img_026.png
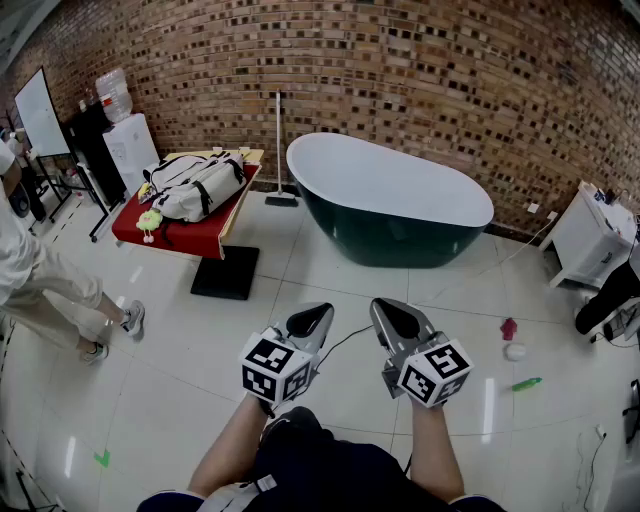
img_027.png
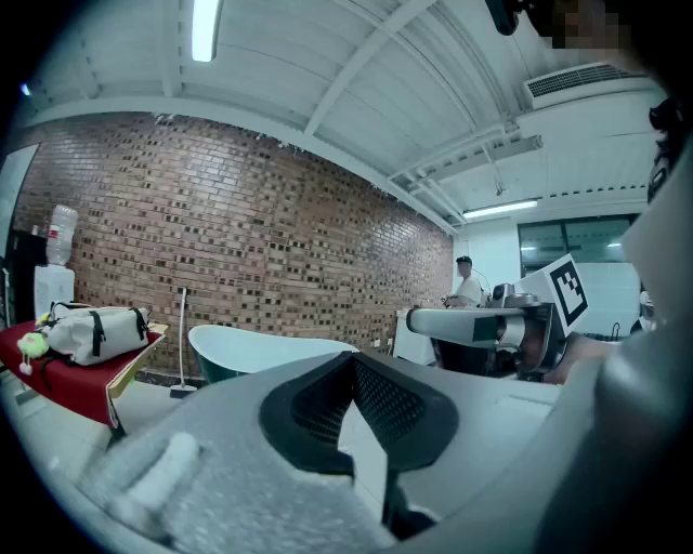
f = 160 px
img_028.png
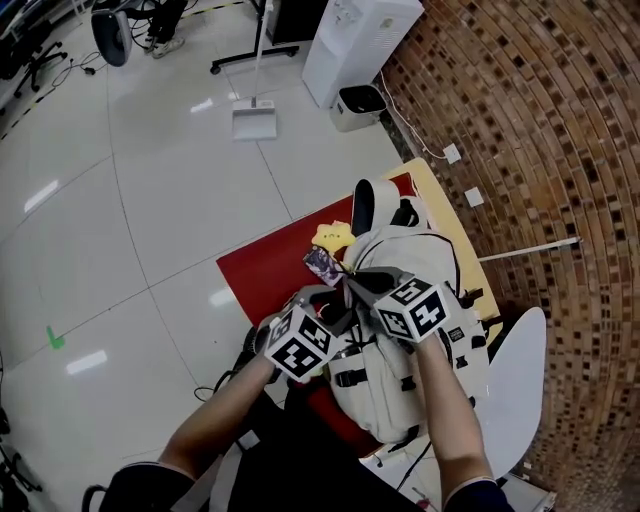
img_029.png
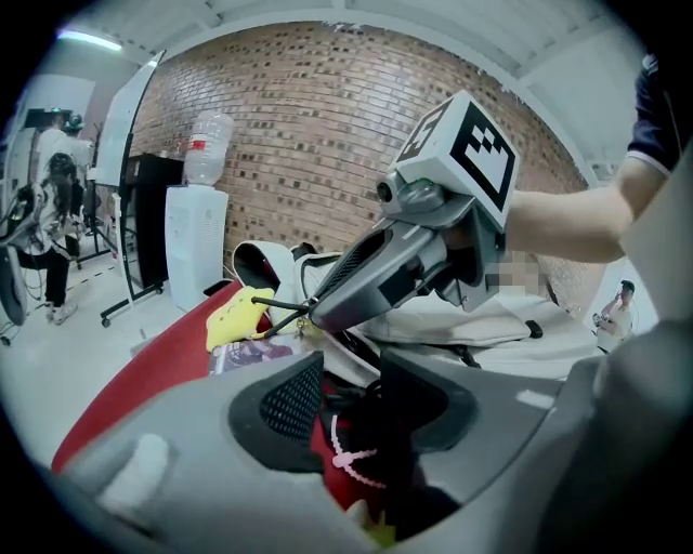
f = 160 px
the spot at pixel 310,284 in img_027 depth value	1.56 metres
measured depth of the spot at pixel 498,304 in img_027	0.15 metres
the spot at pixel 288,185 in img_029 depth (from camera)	0.94 metres
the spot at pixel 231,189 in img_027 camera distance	1.14 metres
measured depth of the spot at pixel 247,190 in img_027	1.22 metres
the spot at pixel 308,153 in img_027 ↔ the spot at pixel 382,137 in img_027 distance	0.92 metres
